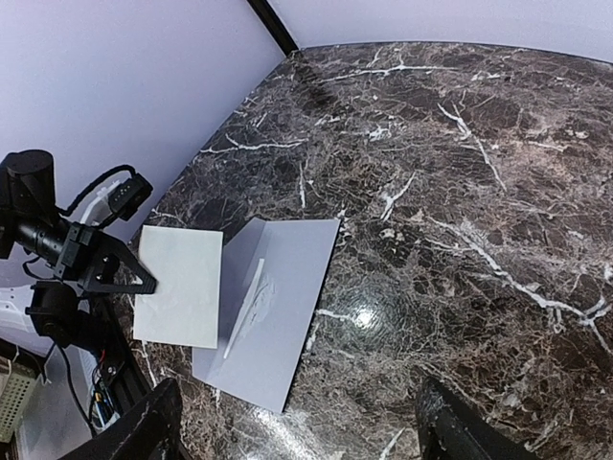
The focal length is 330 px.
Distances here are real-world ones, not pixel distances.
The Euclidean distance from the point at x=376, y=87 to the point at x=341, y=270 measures 0.314 m.
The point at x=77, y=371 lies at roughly 0.489 m from the camera.
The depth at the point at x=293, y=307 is 0.339 m.
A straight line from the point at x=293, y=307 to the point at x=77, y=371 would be 0.480 m long.
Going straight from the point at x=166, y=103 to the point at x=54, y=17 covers 0.315 m.
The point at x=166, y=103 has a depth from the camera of 0.635 m.
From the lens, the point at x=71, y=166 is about 0.539 m away.
